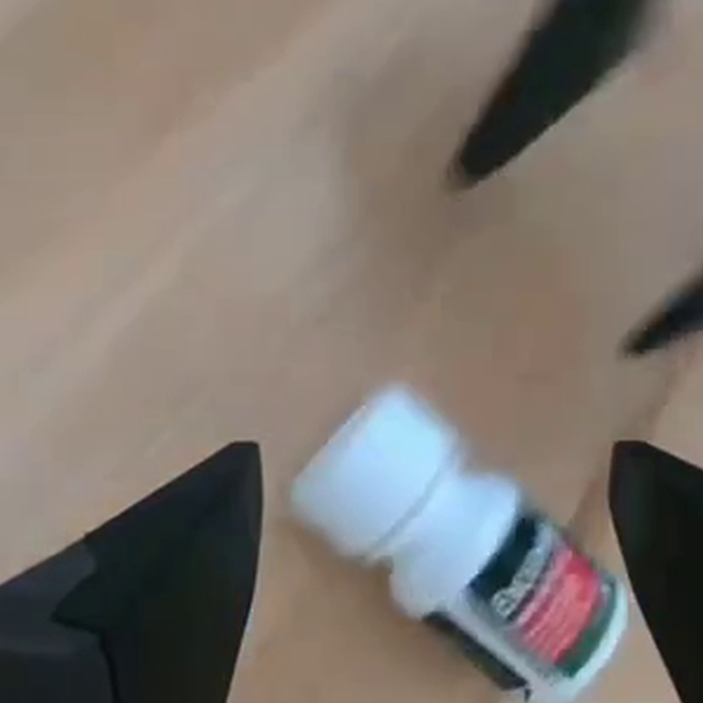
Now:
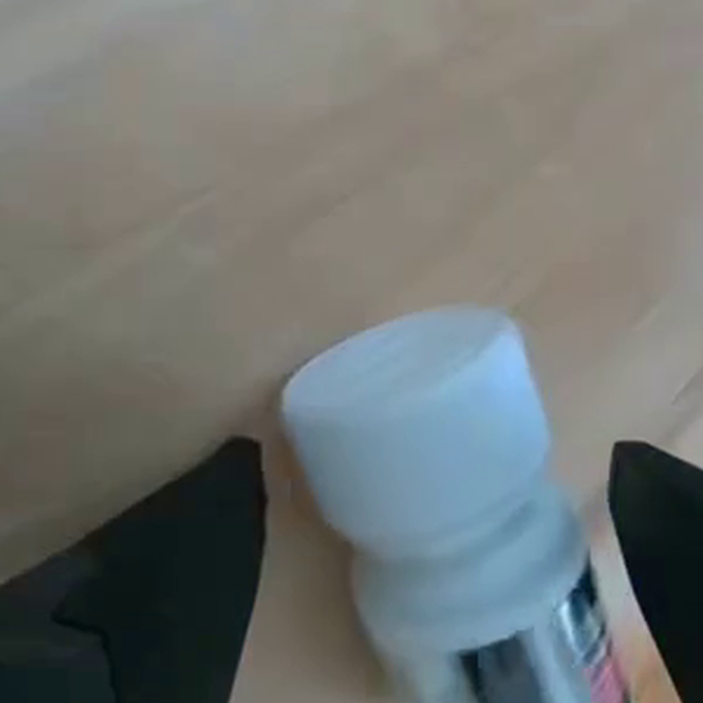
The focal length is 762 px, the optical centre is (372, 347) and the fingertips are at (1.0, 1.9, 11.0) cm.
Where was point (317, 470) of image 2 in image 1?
[311, 512]
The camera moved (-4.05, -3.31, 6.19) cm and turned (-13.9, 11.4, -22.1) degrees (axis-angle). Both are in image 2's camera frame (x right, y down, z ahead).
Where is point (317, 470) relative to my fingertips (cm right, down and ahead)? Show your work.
Same point in image 1: (311, 512)
Lens distortion: small
Corrected for the turn = (311, 512) rotated by (13.9, -11.4, 22.1) degrees = (135, 266)
Disparity in y = 266 - 470 = -204 px
Pixels from centre = 266 - 347 = -81 px
Depth = (focal length × move down - pixels from centre × move ahead) / disparity = (762 × (-3.31) - (-81) × 6.19) / (-204) = (-2522.22 - (-501.39)) / (-204) = -2020.83 / (-204) = 9.9 cm
Right of the camera = (x - centre x) × depth / focal length = (317 - 372) × 9.9 / 762 = -0.7 cm
Down from the camera = (y - centre y) × depth / focal length = (470 - 347) × 9.9 / 762 = 1.6 cm
Offset = (right, down, depth) - fingertips = (-0.7, 1.6, 9.9) - (1.0, 1.9, 11.0) = (-1.7, -0.3, -1.1) cm
If I closed now, would that point be between the fingertips? yes
